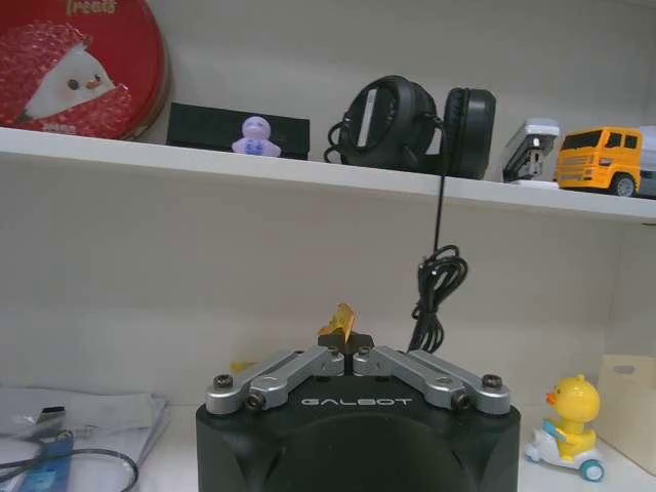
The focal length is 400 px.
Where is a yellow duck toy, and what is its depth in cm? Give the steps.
Location: (575, 397)
Edge pixels: (568, 379), (586, 451)
Span in pixels = √((586 − 568)² + (451 − 379)²) = 74 px
Real span ≈ 9.0 cm
Distance from the camera = focal length × real span ÷ span in pixels = 400 × 9.0 ÷ 74 = 48.6 cm
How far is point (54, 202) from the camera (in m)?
0.53
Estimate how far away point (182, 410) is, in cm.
57.5
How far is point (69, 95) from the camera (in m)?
0.45
